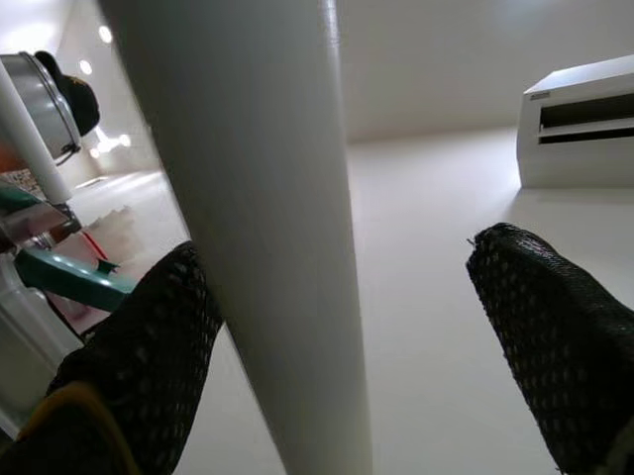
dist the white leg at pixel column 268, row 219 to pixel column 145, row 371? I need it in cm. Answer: It comes to 3.0 centimeters.
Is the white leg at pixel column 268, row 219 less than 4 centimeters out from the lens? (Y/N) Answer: N
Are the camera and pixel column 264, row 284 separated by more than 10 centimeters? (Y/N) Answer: N
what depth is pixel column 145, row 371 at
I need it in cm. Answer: The camera is 6.1 centimeters from pixel column 145, row 371.
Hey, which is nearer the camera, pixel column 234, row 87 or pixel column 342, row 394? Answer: Pixel column 234, row 87, it seems.
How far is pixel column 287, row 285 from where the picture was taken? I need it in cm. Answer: Close to 7.2 centimeters.
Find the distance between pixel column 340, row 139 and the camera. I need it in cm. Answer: Looks like 6.6 centimeters.
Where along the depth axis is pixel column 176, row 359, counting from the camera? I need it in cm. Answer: It's roughly 6.7 centimeters from the lens.
